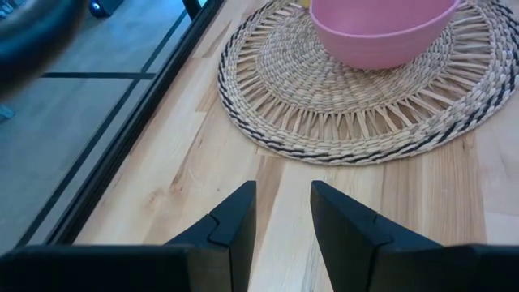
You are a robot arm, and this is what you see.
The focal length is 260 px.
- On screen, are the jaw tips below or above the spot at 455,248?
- Above.
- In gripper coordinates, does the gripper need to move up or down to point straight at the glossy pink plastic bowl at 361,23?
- Up.
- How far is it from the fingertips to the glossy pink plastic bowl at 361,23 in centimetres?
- Approx. 33.0 cm.
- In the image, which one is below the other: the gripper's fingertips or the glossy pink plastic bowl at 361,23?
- The gripper's fingertips.
